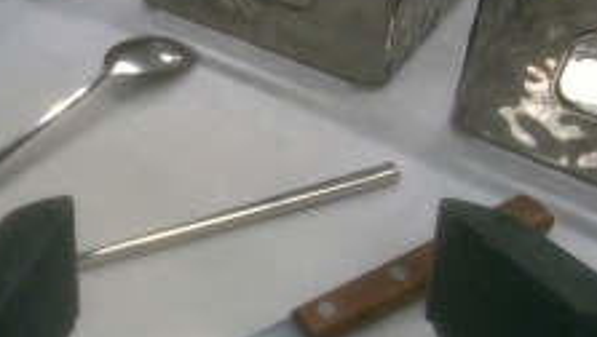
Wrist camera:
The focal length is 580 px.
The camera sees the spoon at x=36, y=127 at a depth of 0.254 m.
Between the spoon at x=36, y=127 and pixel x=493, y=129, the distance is 0.196 m.
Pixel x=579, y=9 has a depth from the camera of 0.196 m.
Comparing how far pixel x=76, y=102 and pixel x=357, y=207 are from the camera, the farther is pixel x=76, y=102.
